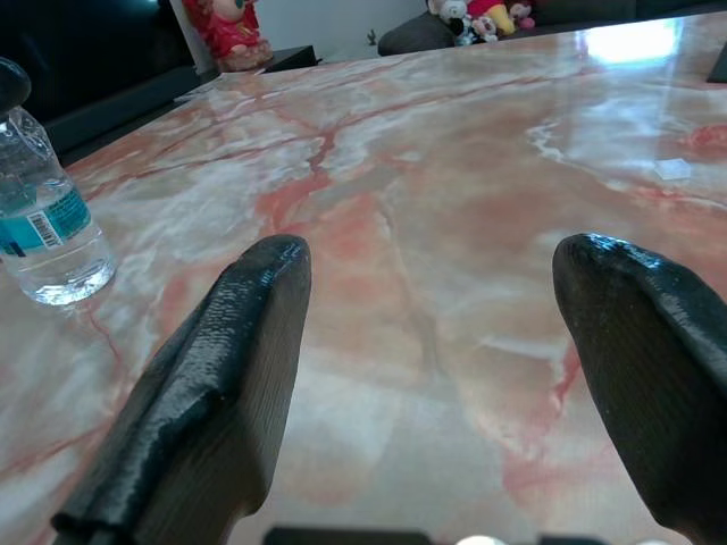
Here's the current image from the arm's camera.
### I'd like to know which is nearer the camera: point (319, 73) or the bottle at (46, 221).
(A) the bottle at (46, 221)
(B) point (319, 73)
(A)

### Check the photo: how much farther is point (328, 105) than point (584, 166)?
(A) 23.6 centimeters
(B) 33.4 centimeters
(A)

### Compute the depth of point (573, 506) in camera coordinates.
(A) 7.5 centimeters
(B) 12.8 centimeters
(B)

### How far off is point (232, 251) from whoever took this picture?
(A) 29.1 centimeters
(B) 149.8 centimeters
(C) 86.8 centimeters
(D) 50.2 centimeters
(A)

### Give me the range from the camera to point (24, 130).
(A) 36.3 centimeters
(B) 16.7 centimeters
(C) 24.6 centimeters
(D) 53.5 centimeters
(C)

### What's the depth of point (541, 193) in this frame?
(A) 26.9 centimeters
(B) 12.5 centimeters
(A)

